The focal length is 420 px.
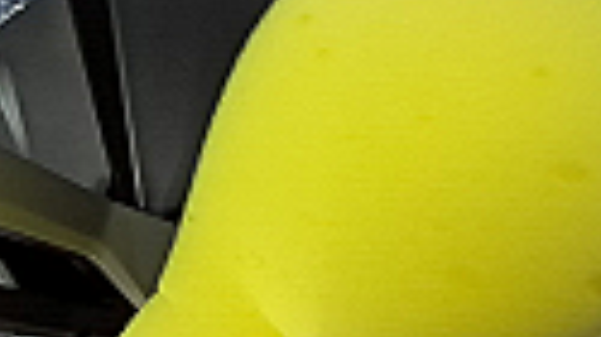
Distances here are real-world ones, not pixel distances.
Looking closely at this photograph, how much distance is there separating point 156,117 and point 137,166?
55 millimetres

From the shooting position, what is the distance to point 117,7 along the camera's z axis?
415mm

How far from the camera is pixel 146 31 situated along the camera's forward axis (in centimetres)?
39.6

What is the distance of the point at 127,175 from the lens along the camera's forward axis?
0.411m

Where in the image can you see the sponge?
(449, 185)

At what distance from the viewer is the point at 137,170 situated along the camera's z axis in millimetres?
416

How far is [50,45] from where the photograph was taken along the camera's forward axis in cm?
40.4

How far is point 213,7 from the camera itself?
35.3 cm

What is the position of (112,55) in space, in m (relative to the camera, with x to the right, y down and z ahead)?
(-0.186, -0.112, 0.414)

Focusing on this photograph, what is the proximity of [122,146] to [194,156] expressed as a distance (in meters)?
0.085

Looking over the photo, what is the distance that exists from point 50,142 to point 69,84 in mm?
73

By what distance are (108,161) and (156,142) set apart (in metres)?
0.050

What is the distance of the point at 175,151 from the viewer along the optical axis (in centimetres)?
39.4

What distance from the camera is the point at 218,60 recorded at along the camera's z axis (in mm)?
356

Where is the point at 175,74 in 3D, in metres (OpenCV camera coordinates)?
(-0.114, -0.085, 0.383)
